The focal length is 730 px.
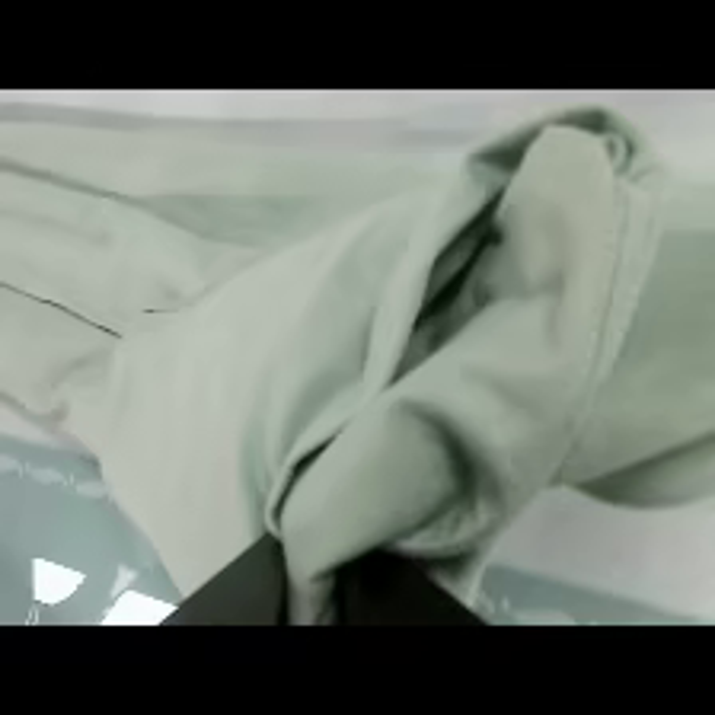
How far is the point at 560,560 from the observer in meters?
0.31

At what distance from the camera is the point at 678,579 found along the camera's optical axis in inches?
11.27

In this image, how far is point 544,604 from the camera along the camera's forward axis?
1.026 ft

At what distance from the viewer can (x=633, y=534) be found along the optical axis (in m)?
0.29

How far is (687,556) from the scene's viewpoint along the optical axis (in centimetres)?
28.4

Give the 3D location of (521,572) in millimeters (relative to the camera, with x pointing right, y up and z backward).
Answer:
(91, -76, -315)

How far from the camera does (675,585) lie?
0.29 meters

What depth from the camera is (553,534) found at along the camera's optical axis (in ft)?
1.01

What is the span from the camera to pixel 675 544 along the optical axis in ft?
0.94

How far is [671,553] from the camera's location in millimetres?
286
